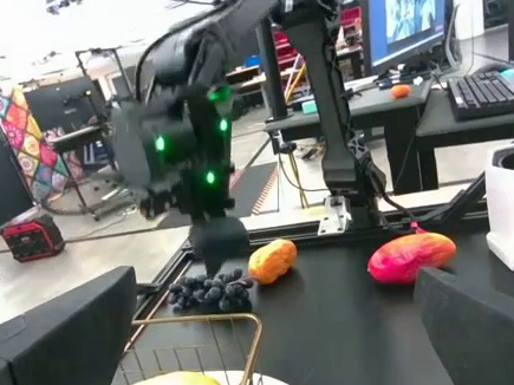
1. Distance, please: fingertips to the basket near (218, 353). Answer in millimeters.
Approximately 445 mm.
